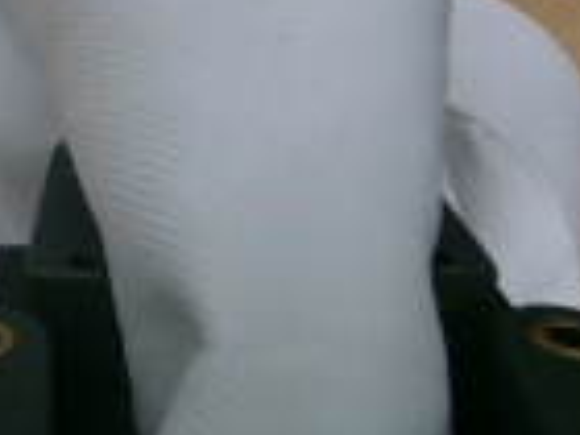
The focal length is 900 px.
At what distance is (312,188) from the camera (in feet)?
0.232

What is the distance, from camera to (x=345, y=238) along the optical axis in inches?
2.81

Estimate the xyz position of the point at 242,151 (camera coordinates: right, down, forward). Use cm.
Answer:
(-0.4, -0.5, 7.0)

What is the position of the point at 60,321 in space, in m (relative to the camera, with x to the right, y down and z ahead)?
(-0.021, 0.009, 0.079)

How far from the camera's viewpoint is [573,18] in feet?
0.768

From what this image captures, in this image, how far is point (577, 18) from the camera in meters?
0.234

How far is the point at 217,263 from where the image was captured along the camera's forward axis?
0.070 m

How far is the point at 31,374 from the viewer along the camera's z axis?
6.8cm

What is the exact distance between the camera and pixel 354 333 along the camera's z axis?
7.1 centimetres

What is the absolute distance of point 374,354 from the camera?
0.071 meters
